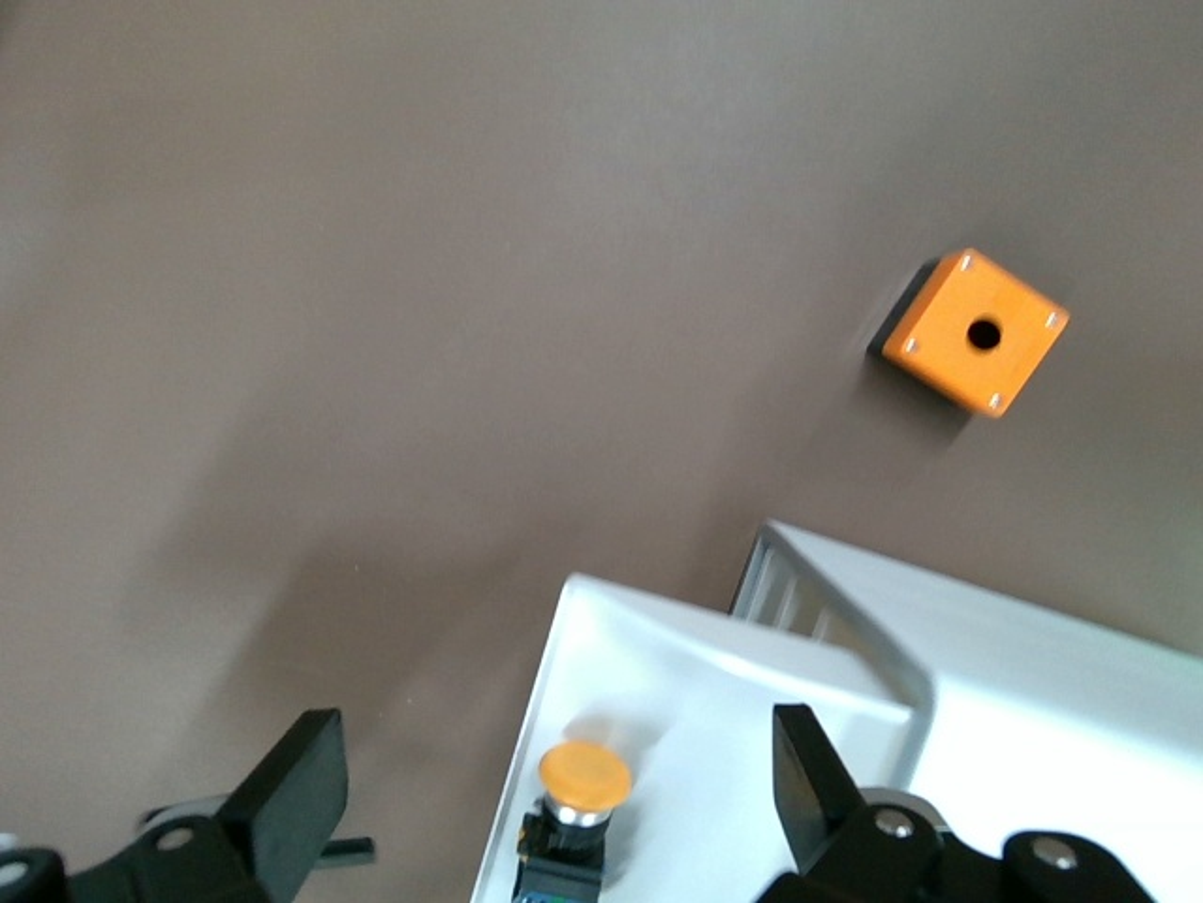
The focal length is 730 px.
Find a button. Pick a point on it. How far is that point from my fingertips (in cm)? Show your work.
Where the fingertips would meet: pixel (558, 719), depth: about 16.4 cm
Button: pixel (583, 776), depth: about 29.7 cm
Forward = object depth - fingertip depth = 29.7 - 16.4 = 13.3 cm
Right of the fingertips: about 0.2 cm
Down from the fingertips: about 7.2 cm
Distance = sqrt(forward^2 + right^2 + down^2) = sqrt(13.3^2 + 0.2^2 + 7.2^2) = 15.1 cm
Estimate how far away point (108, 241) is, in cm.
50.0
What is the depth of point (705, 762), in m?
0.31
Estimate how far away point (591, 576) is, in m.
0.53
